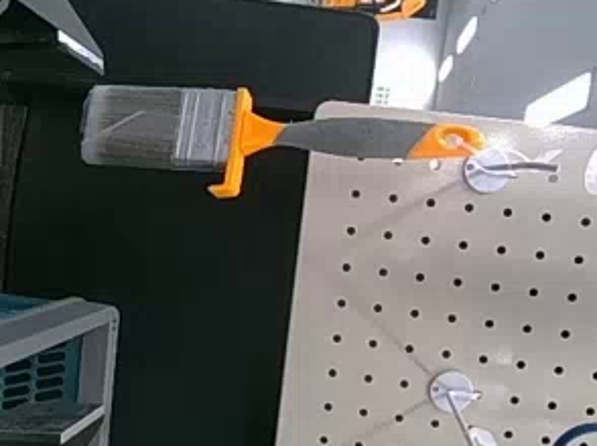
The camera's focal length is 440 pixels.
(1) For the yellow handle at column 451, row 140 to come early in a sideways sweep across the picture, which side should the sweep start on, left or right?
A. right
B. left
Solution: A. right
(2) Suppose a half-photo thumbnail must include the yellow handle. Which half, right or left, should it show?
A. left
B. right
Solution: B. right
